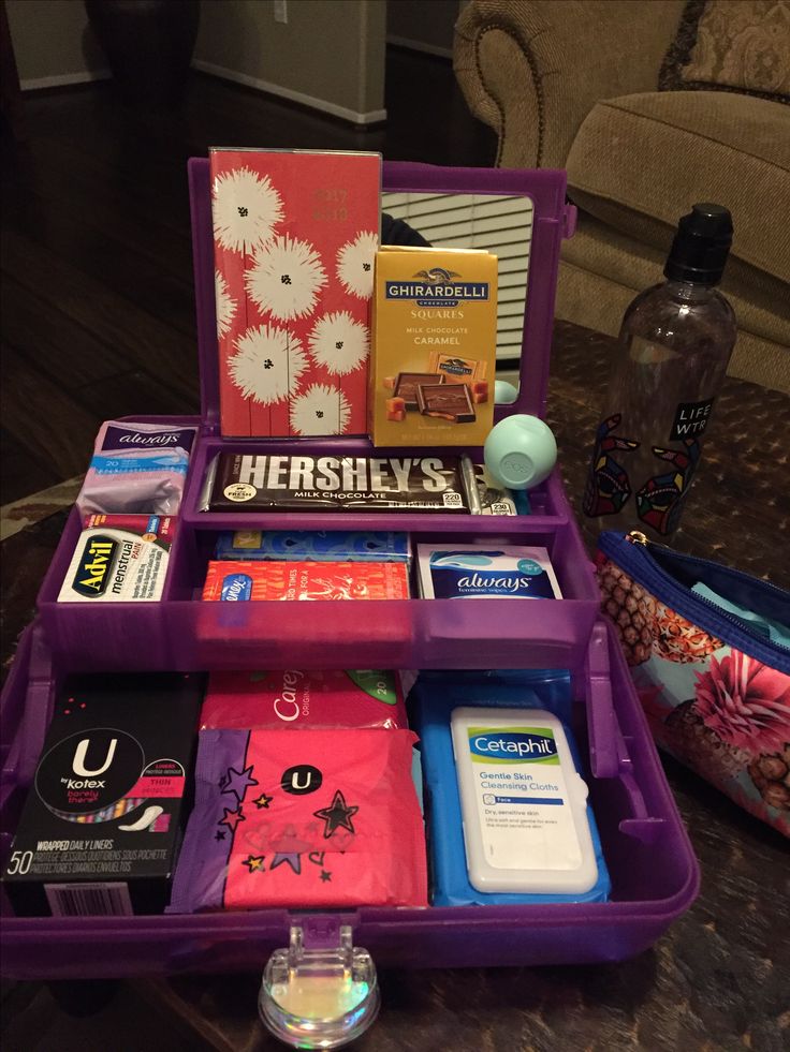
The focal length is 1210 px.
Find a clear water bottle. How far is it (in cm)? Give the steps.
Location: (664, 384)
Edge pixels: (623, 529), (713, 207)
Apparent size = sqrt((713 - 623)^2 + (529 - 207)^2) = 334 px
True size: about 24.7 cm
Depth = focal length * true size / apparent size = 1210 * 24.7 / 334 = 89.5 cm
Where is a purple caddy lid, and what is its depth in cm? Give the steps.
Location: (418, 180)
Edge pixels: (195, 283), (556, 254)
Apparent size = sqrt((556 - 195)^2 + (283 - 254)^2) = 362 px
True size: about 25.3 cm
Depth = focal length * true size / apparent size = 1210 * 25.3 / 362 = 84.6 cm
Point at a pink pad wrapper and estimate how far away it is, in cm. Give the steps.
Location: (302, 823)
Edge pixels: (186, 833), (418, 812)
Apparent size = sqrt((418 - 186)^2 + (833 - 812)^2) = 233 px
True size: about 13.1 cm
Depth = focal length * true size / apparent size = 1210 * 13.1 / 233 = 68.0 cm
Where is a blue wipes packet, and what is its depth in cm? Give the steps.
Location: (448, 775)
Edge pixels: (471, 679), (499, 904)
Apparent size = sqrt((499 - 471)^2 + (904 - 679)^2) = 227 px
True size: about 13.9 cm
Depth = focal length * true size / apparent size = 1210 * 13.9 / 227 = 74.1 cm
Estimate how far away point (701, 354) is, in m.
0.891
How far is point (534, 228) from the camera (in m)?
0.854
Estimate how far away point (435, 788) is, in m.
0.722
